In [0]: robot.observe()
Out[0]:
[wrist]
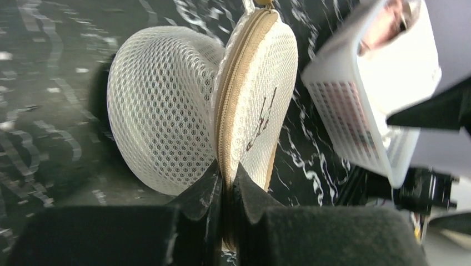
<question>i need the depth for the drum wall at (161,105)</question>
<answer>I'd say 162 millimeters.</answer>
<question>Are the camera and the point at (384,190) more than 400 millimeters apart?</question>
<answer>Yes</answer>
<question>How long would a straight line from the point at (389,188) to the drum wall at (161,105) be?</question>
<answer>Roughly 511 millimeters.</answer>
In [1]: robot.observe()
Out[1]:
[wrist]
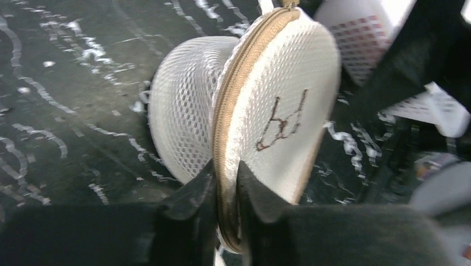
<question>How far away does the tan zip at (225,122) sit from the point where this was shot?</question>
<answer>That's 108 millimeters.</answer>
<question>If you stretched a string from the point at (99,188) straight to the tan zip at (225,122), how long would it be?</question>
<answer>156 millimeters</answer>
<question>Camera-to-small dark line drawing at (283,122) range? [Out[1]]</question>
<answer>Its depth is about 168 millimeters.</answer>
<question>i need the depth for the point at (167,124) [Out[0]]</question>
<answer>It's about 162 millimeters away.</answer>
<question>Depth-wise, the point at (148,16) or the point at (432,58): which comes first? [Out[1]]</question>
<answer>Closer: the point at (432,58)</answer>
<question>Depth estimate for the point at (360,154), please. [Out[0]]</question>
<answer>Close to 395 millimeters.</answer>
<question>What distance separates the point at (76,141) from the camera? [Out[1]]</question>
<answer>Somewhere near 196 millimeters.</answer>
